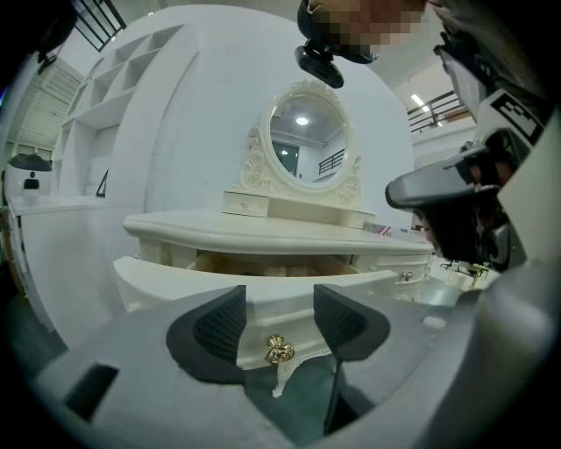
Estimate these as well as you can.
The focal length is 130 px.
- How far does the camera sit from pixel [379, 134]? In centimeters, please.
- Close to 69.0 cm.
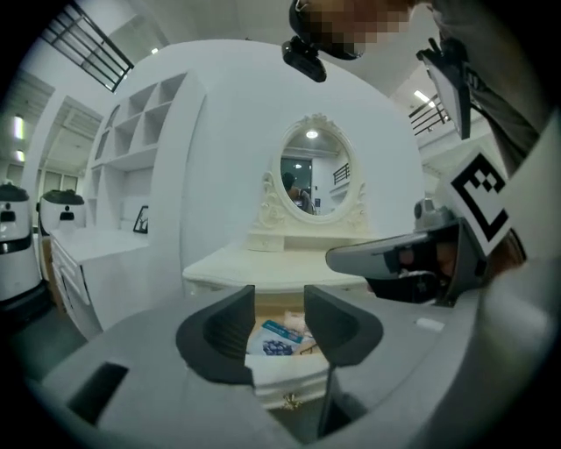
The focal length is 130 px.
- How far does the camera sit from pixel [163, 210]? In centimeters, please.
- Close to 55.8 cm.
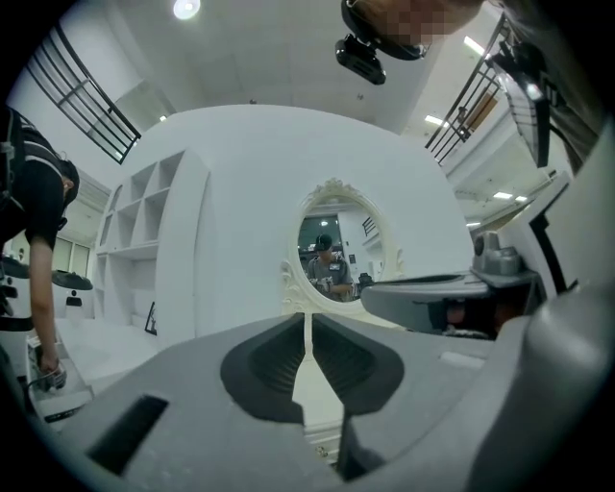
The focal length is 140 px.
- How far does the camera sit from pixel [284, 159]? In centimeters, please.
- Close to 88.7 cm.
